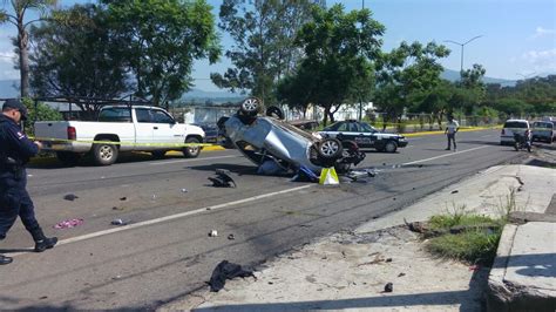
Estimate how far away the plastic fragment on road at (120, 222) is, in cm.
858.2
